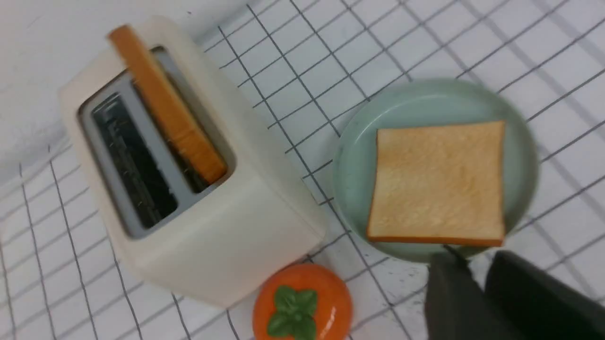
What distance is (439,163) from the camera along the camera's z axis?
0.392 meters

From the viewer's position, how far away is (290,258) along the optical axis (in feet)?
1.280

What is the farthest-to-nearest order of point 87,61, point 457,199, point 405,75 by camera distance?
point 87,61 > point 405,75 > point 457,199

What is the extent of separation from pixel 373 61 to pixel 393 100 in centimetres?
7.0

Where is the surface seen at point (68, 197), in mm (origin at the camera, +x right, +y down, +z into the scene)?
(-308, 29, 559)

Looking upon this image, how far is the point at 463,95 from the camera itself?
0.444 meters

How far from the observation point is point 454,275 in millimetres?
100

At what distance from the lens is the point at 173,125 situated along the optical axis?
0.288 m

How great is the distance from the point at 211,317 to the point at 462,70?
374 millimetres

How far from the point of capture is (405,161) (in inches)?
15.99

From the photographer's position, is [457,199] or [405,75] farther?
[405,75]

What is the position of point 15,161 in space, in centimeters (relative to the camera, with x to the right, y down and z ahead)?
(-41.2, -1.9, 60.9)

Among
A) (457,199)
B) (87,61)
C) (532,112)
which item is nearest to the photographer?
(457,199)

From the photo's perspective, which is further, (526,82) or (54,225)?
(54,225)

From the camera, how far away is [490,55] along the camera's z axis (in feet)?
1.519

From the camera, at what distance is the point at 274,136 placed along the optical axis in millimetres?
502

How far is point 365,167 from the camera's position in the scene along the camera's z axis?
0.452 meters

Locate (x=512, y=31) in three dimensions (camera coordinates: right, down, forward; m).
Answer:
(0.224, -0.156, 0.465)

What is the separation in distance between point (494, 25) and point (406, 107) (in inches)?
5.40

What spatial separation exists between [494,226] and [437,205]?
0.161 ft

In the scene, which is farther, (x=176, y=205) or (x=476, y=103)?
(x=476, y=103)

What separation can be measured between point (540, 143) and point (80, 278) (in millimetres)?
520
